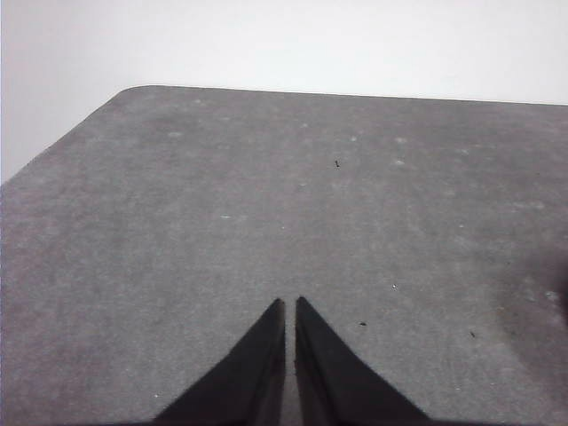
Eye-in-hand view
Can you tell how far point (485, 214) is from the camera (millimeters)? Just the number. 396
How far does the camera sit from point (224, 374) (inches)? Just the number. 3.2
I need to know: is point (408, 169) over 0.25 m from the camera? yes
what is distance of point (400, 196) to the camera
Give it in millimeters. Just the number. 419
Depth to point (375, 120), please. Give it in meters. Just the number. 0.609
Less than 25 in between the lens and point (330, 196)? yes
